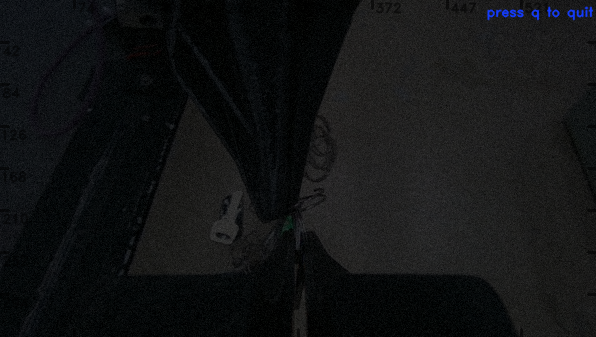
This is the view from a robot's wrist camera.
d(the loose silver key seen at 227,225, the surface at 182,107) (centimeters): 15.7
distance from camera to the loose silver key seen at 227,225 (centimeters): 29.4
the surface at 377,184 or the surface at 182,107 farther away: surface at 182,107
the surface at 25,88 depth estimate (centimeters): 36.8
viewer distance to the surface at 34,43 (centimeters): 40.1
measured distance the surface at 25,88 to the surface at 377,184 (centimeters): 43.3
